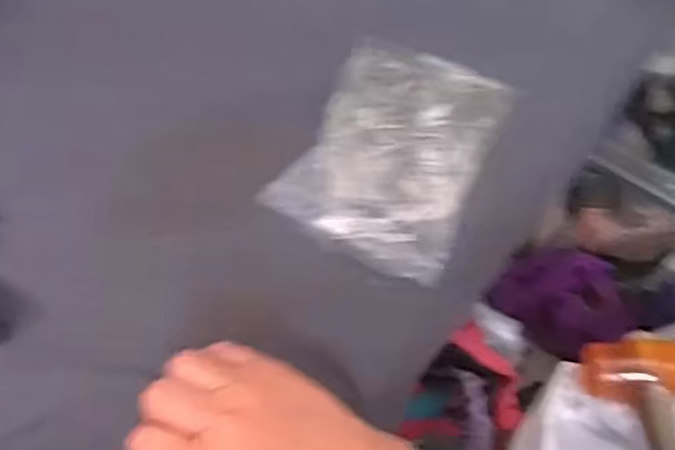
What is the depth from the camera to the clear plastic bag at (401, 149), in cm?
48.3
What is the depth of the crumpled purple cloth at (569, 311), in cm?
98.0
